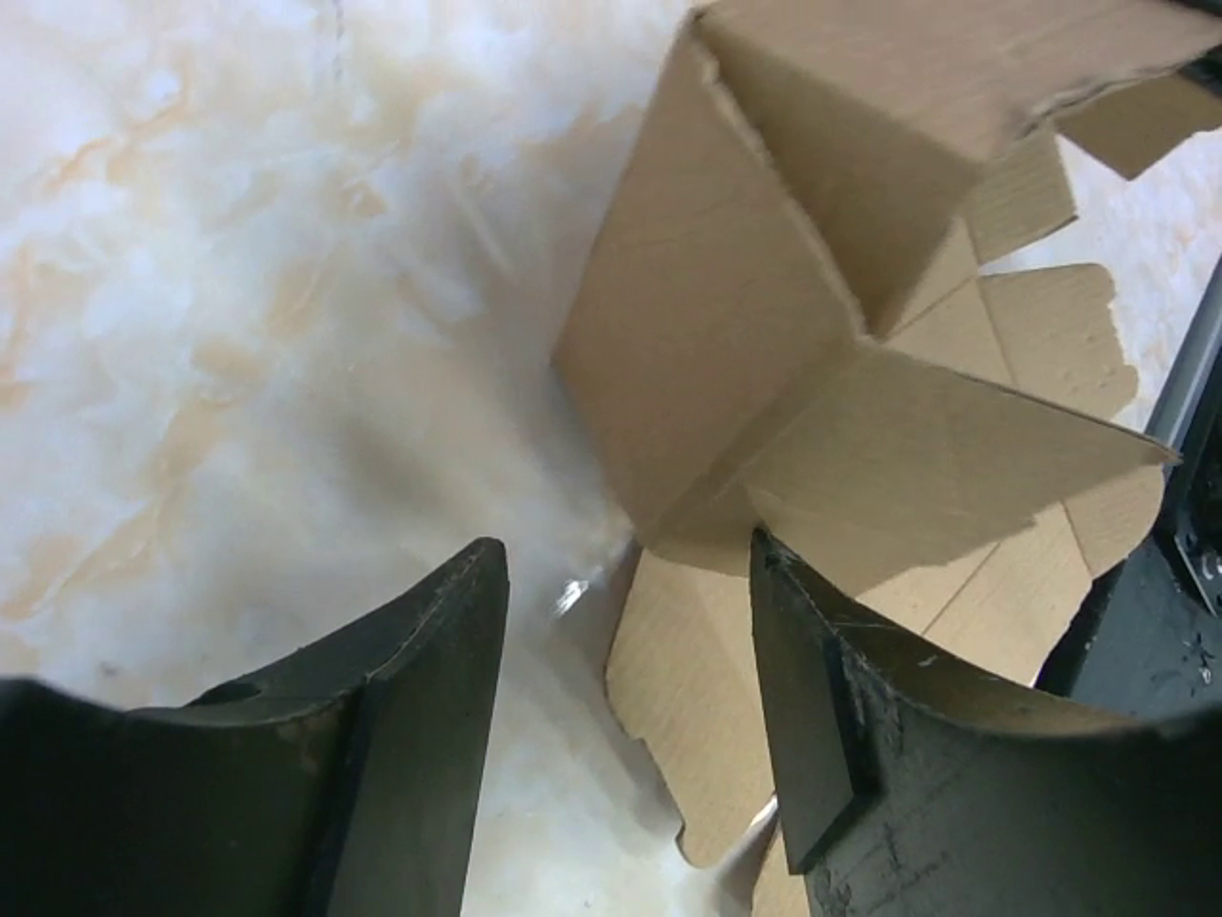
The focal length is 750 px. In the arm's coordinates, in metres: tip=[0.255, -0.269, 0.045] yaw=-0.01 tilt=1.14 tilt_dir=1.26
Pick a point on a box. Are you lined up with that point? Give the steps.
Box: at (791, 354)
Going straight down, the gripper lands at: (549, 562)
Offset right in the image ≈ -0.004 m
Offset up in the image ≈ 0.027 m
Image right, in the arm's axes = (cos(yaw), sin(yaw)) = (cos(-0.01), sin(-0.01)) = (1.000, -0.010)
Image up, in the arm's axes = (-sin(yaw), cos(yaw)) = (0.010, 1.000)
Move = offset right × image right + offset up × image up = -0.004 × (1.000, -0.010) + 0.027 × (0.010, 1.000) = (-0.004, 0.027) m
Goal = tip + move = (0.255, -0.269) + (-0.004, 0.027) = (0.251, -0.242) m
Distance to move = √((-0.004)² + 0.027²) = 0.027 m
Lined up (within 0.02 m)? 0.027 ≥ 0.02, so no
